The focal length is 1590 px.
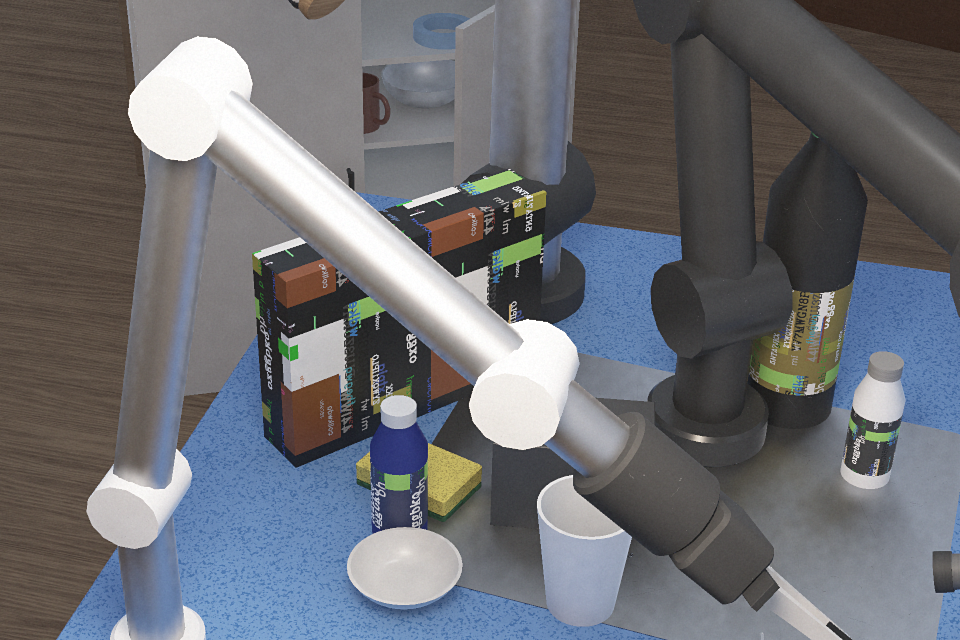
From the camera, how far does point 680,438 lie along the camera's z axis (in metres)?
1.473

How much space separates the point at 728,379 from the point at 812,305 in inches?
4.05

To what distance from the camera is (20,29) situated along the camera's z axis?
178.34 inches

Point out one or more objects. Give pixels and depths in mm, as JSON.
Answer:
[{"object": "cup", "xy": [579, 560], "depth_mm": 1255}]

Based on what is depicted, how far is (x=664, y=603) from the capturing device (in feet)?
4.364

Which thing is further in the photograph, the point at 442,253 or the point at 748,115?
the point at 442,253

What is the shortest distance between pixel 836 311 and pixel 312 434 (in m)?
0.497

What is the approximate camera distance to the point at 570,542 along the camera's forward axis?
4.084 ft

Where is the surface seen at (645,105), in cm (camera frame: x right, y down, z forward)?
(43.6, -56.5, 419.2)

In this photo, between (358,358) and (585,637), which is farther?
(358,358)

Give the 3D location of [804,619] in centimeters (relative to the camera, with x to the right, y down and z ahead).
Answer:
(20.9, 19.3, 102.6)

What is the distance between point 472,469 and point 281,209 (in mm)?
525

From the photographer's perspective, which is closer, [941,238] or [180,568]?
[941,238]

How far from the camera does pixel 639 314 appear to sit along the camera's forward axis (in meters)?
1.705

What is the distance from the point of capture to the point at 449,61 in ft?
10.032

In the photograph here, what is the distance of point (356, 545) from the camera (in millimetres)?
1347

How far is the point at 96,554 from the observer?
8.786 ft

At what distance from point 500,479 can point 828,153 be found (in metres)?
0.407
